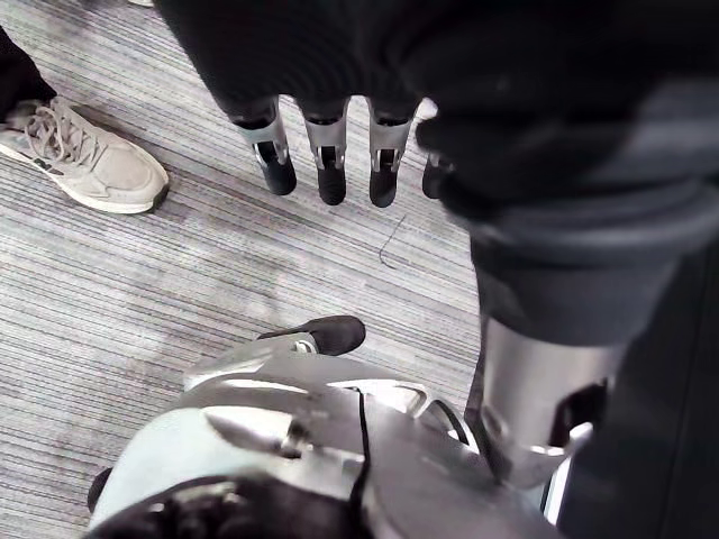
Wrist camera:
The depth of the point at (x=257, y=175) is 22.9 inches.
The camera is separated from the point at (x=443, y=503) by 3.2 inches.
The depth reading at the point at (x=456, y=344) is 25.2 inches.
